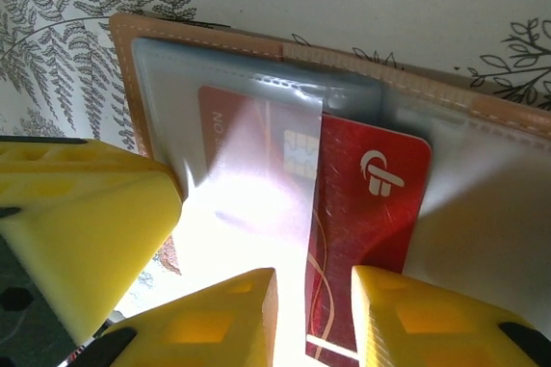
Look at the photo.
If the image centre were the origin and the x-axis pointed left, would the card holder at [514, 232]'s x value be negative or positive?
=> Negative
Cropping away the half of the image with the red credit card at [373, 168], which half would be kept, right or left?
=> Left
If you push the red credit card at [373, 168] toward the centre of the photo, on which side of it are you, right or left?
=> Right
